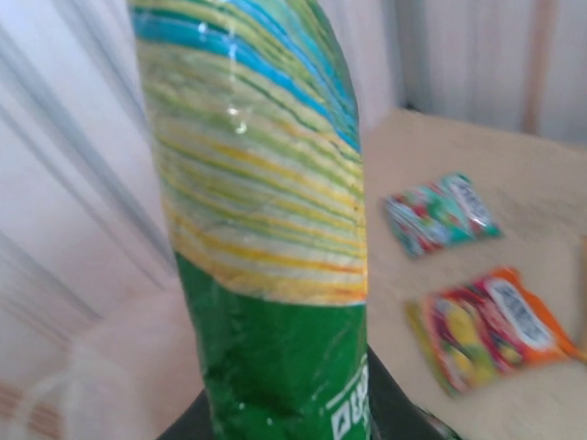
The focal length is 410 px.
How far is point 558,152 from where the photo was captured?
69.3cm

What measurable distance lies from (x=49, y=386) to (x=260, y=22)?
0.640 meters

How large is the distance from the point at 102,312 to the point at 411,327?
43.2 centimetres

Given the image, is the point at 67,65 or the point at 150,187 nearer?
the point at 67,65

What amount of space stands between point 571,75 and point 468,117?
0.221 meters

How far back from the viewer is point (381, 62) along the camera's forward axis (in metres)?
0.830

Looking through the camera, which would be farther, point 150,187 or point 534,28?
point 534,28

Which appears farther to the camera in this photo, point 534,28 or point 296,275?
point 534,28

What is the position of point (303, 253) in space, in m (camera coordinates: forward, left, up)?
(0.069, -0.002, -0.006)

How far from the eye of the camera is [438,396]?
1.620 feet

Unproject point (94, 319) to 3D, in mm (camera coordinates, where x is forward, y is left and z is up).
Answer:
(567, 277, -138)

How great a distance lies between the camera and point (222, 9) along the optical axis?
61 millimetres

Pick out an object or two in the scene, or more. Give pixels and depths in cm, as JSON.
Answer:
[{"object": "red-yellow packet", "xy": [488, 326], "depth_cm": 50.5}]

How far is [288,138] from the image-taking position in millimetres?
67

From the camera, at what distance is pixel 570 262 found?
1.828 feet

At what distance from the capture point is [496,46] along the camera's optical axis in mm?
733

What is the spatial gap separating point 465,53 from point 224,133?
2.822 feet

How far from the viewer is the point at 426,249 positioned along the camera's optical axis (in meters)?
0.622
